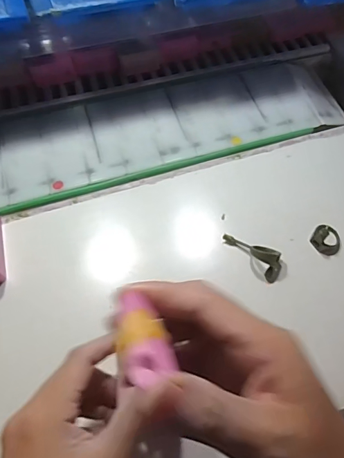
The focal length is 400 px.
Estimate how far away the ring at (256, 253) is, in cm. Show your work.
Edges: (225, 234), (276, 281)
Physical size ≈ 6.5 cm
Size in the image = √((276 − 225)² + (281 − 234)²) = 69 px
Depth = focal length × physical size ÷ size in the image = 400 × 6.5 ÷ 69 = 37.7 cm
